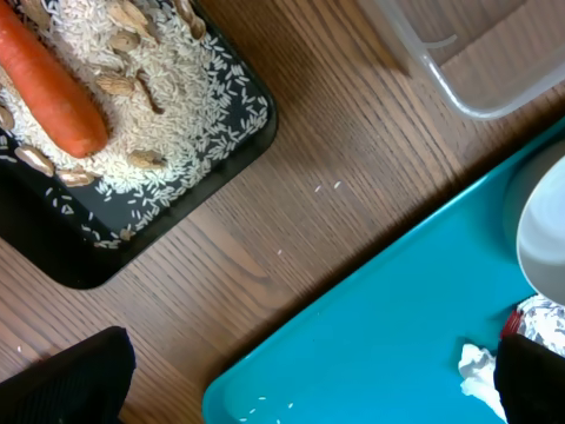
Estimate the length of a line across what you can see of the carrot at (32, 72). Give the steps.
Real size ~ 2.7 cm
Edges: (15, 86), (54, 56)
Size in pixels = sqrt((54 - 15)**2 + (86 - 56)**2) = 49 px
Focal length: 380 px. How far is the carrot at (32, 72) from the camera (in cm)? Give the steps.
Depth = focal length * real size / size in pixels = 380 * 2.7 / 49 = 20.9 cm
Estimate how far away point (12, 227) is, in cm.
23.9
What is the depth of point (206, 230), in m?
0.278
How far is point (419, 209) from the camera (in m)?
0.274
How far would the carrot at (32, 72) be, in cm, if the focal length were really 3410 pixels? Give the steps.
Depth = focal length * real size / size in pixels = 3410 * 2.7 / 49 = 187.9 cm
